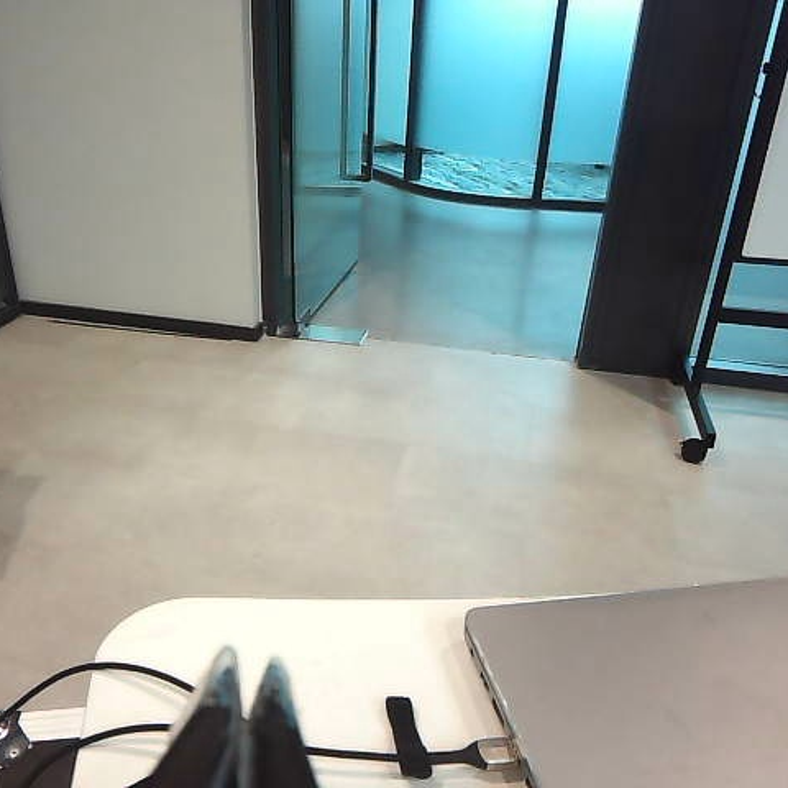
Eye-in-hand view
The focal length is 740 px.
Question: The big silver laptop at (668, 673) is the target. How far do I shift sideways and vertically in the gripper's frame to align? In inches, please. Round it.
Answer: right by 7 inches; down by 9 inches

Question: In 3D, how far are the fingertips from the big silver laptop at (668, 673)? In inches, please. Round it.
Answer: 14 inches

